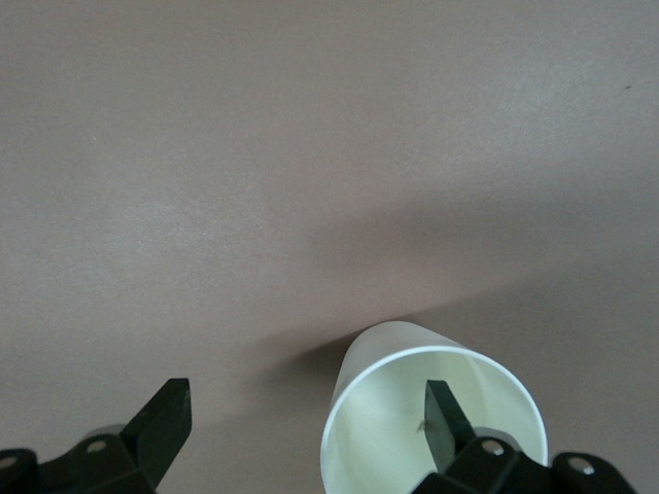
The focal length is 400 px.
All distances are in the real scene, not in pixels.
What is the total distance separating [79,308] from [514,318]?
9.29 inches

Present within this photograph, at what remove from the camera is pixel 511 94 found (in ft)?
0.686

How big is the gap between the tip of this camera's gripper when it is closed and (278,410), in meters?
0.062

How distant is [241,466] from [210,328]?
0.079 meters

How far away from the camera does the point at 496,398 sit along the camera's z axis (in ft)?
0.566

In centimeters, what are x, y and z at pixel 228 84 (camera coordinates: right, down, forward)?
(-5.5, -8.7, 20.9)

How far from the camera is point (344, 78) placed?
8.21 inches

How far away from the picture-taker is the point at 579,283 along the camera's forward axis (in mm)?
215

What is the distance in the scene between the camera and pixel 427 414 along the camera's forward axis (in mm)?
146

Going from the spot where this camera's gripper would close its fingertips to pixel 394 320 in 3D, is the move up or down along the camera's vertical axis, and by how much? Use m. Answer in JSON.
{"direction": "up", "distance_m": 0.025}

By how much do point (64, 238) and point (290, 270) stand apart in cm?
12.3

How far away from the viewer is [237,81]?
0.208 m

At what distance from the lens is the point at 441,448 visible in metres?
0.126

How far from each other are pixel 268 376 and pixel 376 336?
0.068 m

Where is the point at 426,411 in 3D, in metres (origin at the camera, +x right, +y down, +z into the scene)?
(0.035, 0.060, 0.149)

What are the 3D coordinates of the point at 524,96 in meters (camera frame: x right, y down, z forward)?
(0.101, -0.082, 0.209)

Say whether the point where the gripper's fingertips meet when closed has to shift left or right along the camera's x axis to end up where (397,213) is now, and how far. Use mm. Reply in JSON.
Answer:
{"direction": "right", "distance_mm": 45}

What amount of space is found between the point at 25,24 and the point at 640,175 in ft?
1.095

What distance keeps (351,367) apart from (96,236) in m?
0.154

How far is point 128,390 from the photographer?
217 millimetres

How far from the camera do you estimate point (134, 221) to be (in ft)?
0.696

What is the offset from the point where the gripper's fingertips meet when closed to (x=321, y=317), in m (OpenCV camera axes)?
(0.004, -0.027, 0.051)
